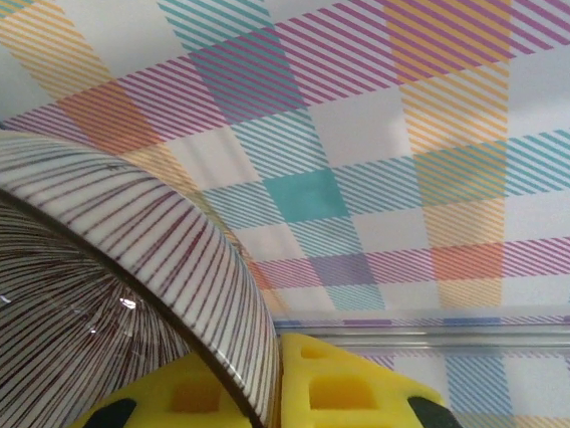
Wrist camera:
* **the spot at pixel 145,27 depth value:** 342 millimeters.
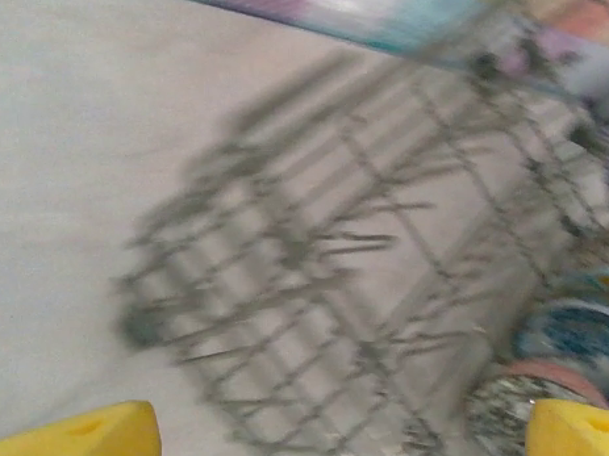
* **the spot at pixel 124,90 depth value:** 399 millimeters.
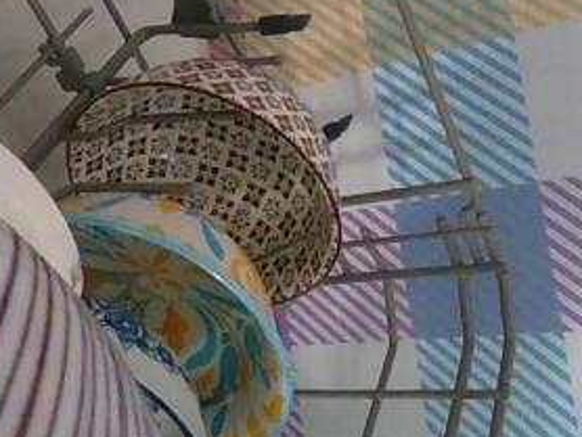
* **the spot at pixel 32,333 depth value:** 66 millimeters.
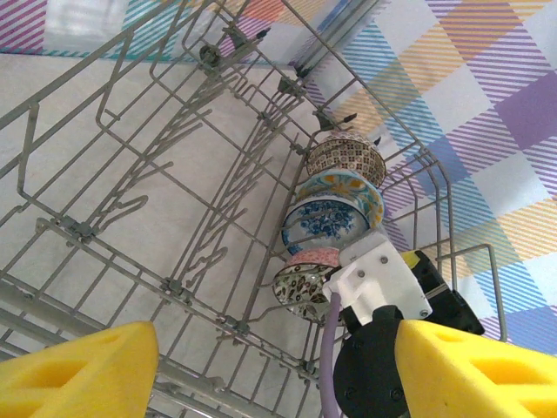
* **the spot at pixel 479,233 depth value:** 637 millimeters.
